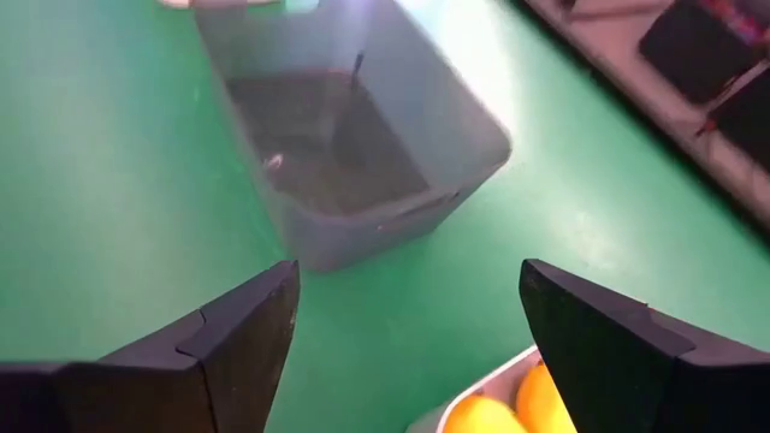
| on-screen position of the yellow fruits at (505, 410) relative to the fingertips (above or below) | Below |
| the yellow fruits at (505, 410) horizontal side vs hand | Right |
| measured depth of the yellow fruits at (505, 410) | 7 inches |
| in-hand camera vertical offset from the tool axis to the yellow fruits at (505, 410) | 4 inches down |
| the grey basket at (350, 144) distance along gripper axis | 8 inches |
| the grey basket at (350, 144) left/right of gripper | Left |
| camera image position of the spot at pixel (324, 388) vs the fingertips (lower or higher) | Lower |
